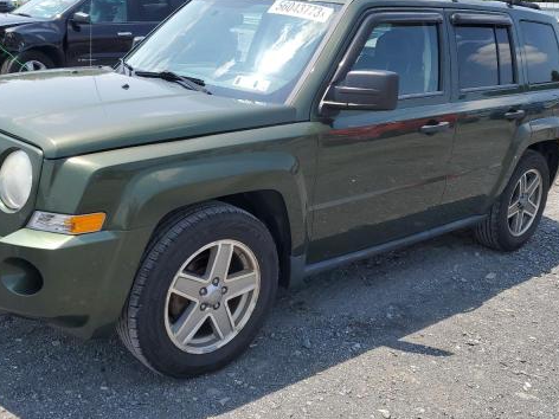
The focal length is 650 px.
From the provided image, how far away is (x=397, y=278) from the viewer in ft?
15.1

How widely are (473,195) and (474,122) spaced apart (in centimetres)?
58

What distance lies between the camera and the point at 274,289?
3397 mm

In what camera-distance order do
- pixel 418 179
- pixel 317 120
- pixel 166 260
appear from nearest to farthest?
1. pixel 166 260
2. pixel 317 120
3. pixel 418 179

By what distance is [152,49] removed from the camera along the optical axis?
162 inches

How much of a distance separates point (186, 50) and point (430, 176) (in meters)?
1.70

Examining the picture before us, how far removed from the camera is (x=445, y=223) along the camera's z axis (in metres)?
4.57

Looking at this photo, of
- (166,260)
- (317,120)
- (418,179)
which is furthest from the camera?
(418,179)

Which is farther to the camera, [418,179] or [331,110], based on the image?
[418,179]

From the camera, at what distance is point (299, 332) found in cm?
374

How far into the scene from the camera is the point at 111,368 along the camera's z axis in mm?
3221

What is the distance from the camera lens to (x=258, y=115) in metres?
3.19

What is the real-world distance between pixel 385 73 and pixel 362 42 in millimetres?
469

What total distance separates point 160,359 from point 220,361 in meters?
0.36

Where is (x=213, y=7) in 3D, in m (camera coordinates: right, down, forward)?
(-0.42, -1.30, 4.15)

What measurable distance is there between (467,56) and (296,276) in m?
1.96

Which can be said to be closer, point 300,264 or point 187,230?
point 187,230

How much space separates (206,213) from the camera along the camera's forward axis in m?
2.97

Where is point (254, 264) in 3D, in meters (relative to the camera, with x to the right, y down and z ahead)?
(-0.13, 0.27, 3.25)

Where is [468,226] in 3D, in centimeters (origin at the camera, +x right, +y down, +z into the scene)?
(138, 12, 484)

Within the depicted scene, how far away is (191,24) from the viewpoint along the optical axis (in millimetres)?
4126

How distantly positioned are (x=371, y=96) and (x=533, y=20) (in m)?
2.57
